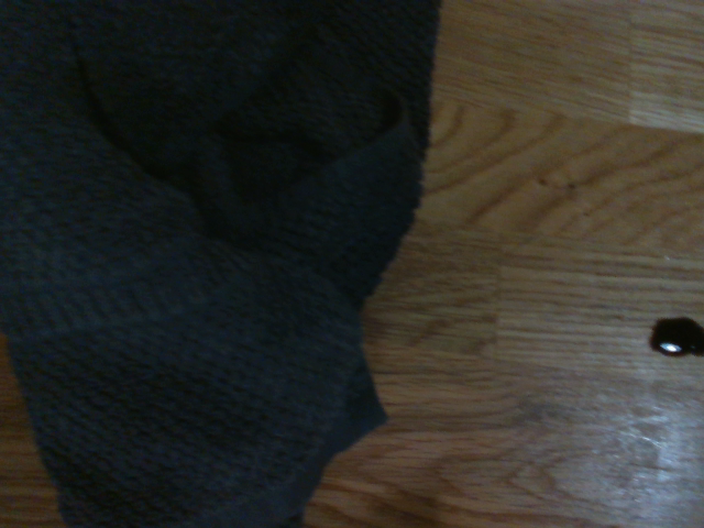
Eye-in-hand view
Along the viewing direction, how far away is point [556, 460] in cm?
Answer: approx. 23.2 cm
How far away does point [541, 46] sit from the point where this was shot in cm?
Answer: approx. 26.6 cm
What distance separates point [644, 354] from the camera in cm?
Answer: approx. 24.0 cm
How far off is point [503, 374] from whoever took this picture in cm?
Answer: approx. 23.9 cm
If I'm looking through this camera, how far away is point [498, 176] in cm?
Answer: approx. 25.4 cm
Would you say point [493, 58] lies more than 40 cm from where the camera is? (yes/no)
Answer: no
